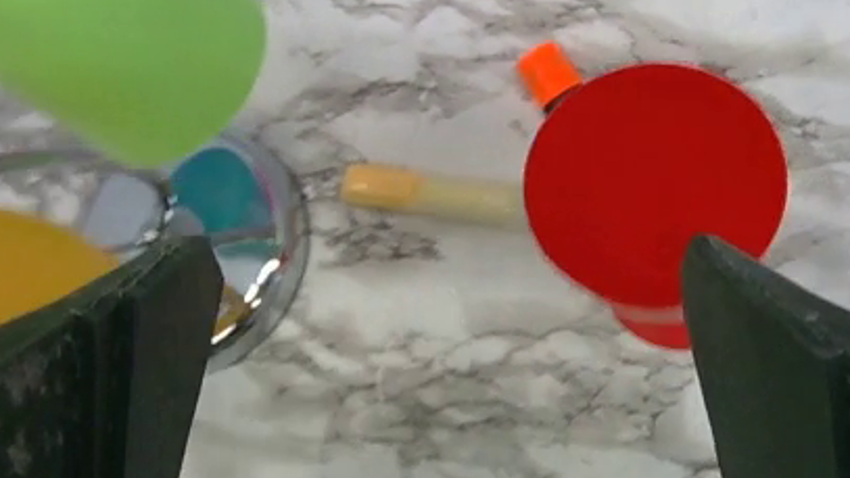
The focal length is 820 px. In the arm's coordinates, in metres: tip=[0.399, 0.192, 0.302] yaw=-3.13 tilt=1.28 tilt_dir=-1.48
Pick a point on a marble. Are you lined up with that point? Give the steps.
Marble: pixel (450, 462)
Where the gripper would land, going straight down: (626, 405)
Offset right in the image ≈ -0.091 m
Offset up in the image ≈ -0.024 m
Image right, in the arm's axes = (cos(yaw), sin(yaw)) = (cos(-3.13), sin(-3.13)) = (-1.000, -0.012)
Image up, in the arm's axes = (-sin(yaw), cos(yaw)) = (0.012, -1.000)
Move = offset right * image right + offset up * image up = -0.091 * (-1.000, -0.012) + (-0.024) * (0.012, -1.000) = (0.091, 0.025) m
New position = tip + move = (0.399, 0.192) + (0.091, 0.025) = (0.490, 0.217) m
Length of the move = sqrt(0.091^2 + 0.025^2) = 0.094 m
Lined up (within 0.02 m)? 0.094 >= 0.02, so no
